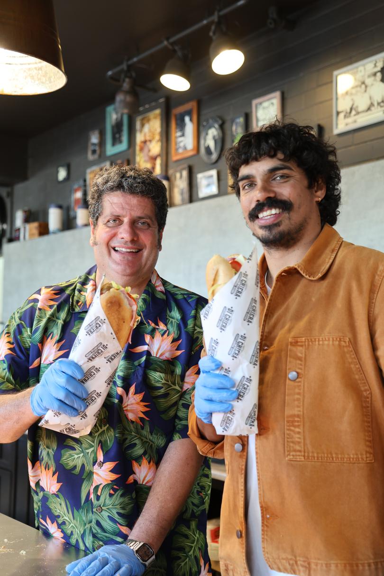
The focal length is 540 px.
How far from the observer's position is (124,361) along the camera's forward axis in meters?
1.54

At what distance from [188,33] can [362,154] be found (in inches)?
64.4

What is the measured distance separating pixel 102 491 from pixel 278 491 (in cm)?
49

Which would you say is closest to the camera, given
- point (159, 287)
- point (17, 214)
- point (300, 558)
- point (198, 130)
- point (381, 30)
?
point (300, 558)

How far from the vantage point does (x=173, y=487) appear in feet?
4.68

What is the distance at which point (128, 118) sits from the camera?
17.2 ft

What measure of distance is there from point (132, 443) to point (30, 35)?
1115 mm

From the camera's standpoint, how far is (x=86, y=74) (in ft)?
16.2

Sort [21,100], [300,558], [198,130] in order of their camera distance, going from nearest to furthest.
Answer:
[300,558] → [198,130] → [21,100]

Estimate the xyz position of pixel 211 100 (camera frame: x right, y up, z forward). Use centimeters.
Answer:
(16, 154, 443)

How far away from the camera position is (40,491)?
1532 mm

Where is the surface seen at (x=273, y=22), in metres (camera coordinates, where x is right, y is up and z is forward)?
(0.55, 1.80, 3.65)

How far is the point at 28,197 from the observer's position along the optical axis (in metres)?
6.82

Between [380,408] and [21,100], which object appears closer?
[380,408]

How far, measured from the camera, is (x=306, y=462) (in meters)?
1.18

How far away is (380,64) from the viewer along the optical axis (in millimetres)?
3156

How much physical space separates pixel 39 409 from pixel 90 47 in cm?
382

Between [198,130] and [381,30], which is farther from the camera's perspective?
[198,130]

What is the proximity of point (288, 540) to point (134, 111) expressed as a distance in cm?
387

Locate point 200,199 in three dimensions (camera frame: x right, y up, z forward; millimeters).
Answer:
(73, 734, 4469)

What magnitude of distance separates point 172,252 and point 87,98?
7.41 feet

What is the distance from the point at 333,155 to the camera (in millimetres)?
1773

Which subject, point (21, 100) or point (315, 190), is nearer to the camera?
point (315, 190)
